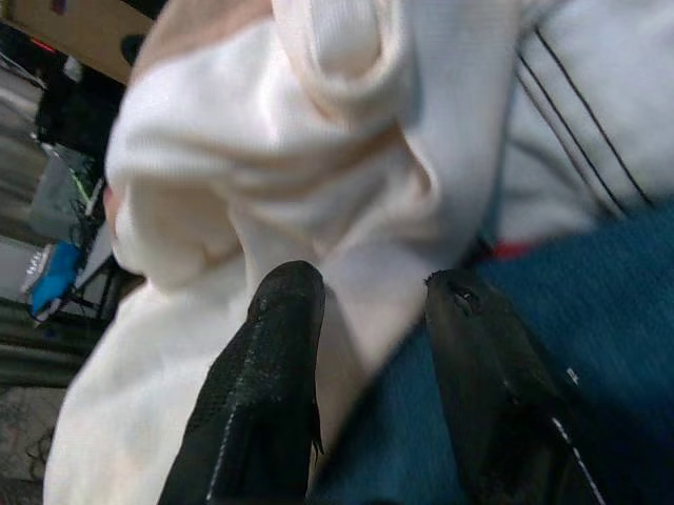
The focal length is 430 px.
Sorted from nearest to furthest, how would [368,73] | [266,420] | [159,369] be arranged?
[266,420] → [368,73] → [159,369]

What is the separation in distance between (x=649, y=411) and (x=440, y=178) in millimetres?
63

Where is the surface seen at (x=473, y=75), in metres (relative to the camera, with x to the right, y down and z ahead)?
(0.031, -0.042, 0.099)

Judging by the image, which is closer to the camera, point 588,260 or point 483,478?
point 483,478

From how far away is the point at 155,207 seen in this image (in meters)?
0.126

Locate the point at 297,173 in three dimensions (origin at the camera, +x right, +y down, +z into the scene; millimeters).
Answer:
(-10, -20, 108)

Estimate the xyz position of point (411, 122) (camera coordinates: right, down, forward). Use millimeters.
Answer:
(17, -30, 98)

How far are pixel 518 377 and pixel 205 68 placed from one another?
105 millimetres

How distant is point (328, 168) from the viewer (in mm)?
107

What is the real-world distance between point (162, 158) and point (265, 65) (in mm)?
36

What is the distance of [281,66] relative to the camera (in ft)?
0.335

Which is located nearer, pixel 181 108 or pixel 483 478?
pixel 483 478

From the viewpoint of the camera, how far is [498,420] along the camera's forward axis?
6.3 centimetres

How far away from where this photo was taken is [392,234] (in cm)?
11.1

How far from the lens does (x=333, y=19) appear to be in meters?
0.086

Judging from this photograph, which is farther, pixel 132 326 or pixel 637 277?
pixel 132 326

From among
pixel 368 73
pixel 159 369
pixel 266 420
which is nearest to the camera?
pixel 266 420

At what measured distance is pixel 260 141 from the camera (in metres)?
0.102

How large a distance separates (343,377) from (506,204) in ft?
0.206

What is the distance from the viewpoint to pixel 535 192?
0.365 feet

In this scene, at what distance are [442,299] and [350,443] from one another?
51mm

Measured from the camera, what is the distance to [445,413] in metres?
0.085

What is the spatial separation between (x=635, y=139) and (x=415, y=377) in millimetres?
75
